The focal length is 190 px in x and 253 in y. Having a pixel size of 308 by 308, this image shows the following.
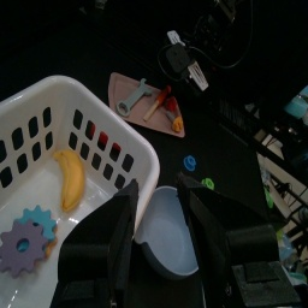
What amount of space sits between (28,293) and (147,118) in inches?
13.16

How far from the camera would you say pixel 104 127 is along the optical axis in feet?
0.875

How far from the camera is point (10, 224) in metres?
0.243

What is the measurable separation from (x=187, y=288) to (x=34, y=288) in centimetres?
21.9

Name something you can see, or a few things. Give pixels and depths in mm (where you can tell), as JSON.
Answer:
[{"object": "gear toy", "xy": [24, 236], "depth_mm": 226}, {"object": "basket", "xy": [72, 157]}, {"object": "banana", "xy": [70, 180], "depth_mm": 281}]

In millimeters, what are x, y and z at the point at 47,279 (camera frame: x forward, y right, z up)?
(231, -132, -115)

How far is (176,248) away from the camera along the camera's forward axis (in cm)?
32.9

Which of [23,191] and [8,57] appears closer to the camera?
[23,191]

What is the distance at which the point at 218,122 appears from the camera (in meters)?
0.630

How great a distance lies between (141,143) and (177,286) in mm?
187

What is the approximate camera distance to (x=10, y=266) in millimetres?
210

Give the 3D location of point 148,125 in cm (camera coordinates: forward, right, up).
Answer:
(45.7, -1.5, 5.4)

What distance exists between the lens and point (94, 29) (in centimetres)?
58.4

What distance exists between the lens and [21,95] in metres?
0.206

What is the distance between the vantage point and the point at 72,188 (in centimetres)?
27.7

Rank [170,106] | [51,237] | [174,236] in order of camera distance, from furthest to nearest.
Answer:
1. [170,106]
2. [174,236]
3. [51,237]

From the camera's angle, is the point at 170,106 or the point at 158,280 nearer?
the point at 158,280

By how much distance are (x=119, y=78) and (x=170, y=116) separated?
0.153 meters
